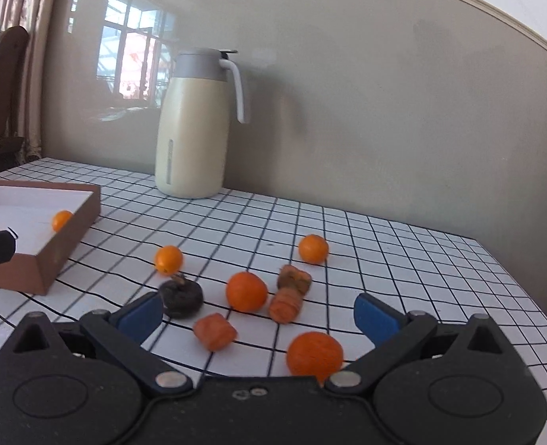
is the grey lid at x=200, y=66 nearer to camera compared to the dark round fruit at x=180, y=297
Return a boolean.
False
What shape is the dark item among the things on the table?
It is round, like a slightly squashed ball.
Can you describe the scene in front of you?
I see a white table with a dark grid pattern, with several small orange, brown and dark items scattered across it. A tall cream jug with a grey top stands near the wall at the back, and part of a brown-sided tray is on the left. My two black gripper fingers with blue pads are at the bottom of the view.
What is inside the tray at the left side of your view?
A small orange round item is in the tray.
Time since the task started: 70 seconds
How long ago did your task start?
70 seconds ago
